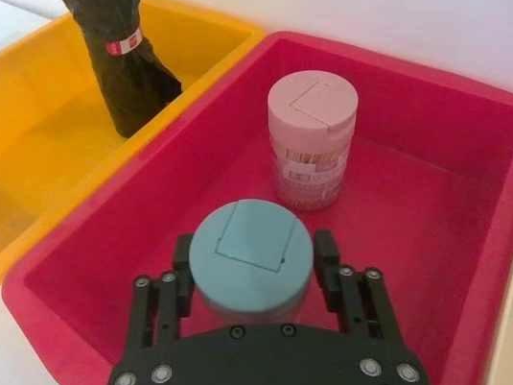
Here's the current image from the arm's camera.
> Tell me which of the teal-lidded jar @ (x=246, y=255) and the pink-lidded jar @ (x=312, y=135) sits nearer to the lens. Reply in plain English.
In this photo, of the teal-lidded jar @ (x=246, y=255) and the pink-lidded jar @ (x=312, y=135), the one closer to the camera is the teal-lidded jar.
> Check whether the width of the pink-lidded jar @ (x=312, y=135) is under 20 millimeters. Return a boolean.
False
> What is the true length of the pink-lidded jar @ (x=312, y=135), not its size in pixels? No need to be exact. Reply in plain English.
Measured along its longest side, the pink-lidded jar @ (x=312, y=135) is about 9 centimeters.
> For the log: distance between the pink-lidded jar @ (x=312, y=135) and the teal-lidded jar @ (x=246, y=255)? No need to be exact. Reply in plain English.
Straight-line distance, the pink-lidded jar @ (x=312, y=135) to the teal-lidded jar @ (x=246, y=255): 8 centimeters.
